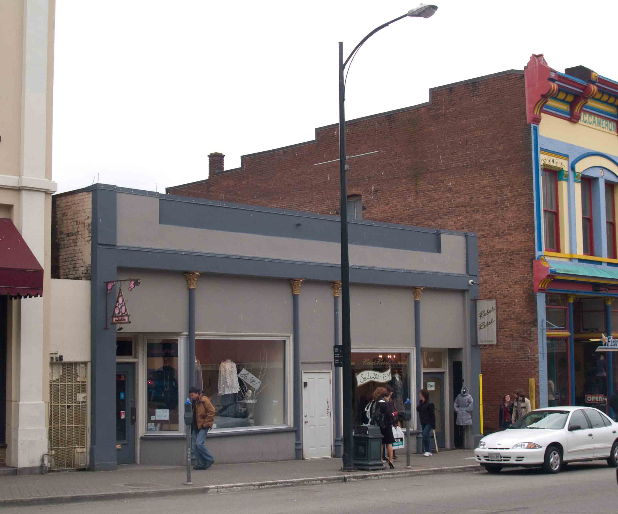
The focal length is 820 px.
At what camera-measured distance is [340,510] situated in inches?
468

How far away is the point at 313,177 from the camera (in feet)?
104

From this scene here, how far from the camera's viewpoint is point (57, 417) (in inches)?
626

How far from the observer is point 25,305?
610 inches

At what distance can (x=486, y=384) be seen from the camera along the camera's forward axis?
25719mm

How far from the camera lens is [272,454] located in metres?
19.0

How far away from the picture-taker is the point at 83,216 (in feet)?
55.0

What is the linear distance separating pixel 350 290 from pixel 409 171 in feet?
28.7

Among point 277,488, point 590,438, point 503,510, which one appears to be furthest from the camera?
point 590,438

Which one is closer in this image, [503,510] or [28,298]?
[503,510]

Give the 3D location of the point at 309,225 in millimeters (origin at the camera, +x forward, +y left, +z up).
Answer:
(20484, -11, 775)

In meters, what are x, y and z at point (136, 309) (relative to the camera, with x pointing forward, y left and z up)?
(16.94, 3.56, -1.09)

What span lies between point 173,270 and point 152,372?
2238mm

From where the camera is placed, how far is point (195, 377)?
17891 mm

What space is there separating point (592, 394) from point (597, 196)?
6.70 meters

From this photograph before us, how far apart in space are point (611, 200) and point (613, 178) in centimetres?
83

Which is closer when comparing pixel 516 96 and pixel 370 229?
pixel 370 229

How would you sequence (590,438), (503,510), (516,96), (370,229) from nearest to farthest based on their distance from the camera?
(503,510)
(590,438)
(370,229)
(516,96)

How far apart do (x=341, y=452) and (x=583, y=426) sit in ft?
19.1

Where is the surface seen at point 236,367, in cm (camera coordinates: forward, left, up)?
(1897, 168, -254)

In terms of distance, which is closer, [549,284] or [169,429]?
[169,429]

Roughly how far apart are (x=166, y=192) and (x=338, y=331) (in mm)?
21897

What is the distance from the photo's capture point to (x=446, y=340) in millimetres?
23266
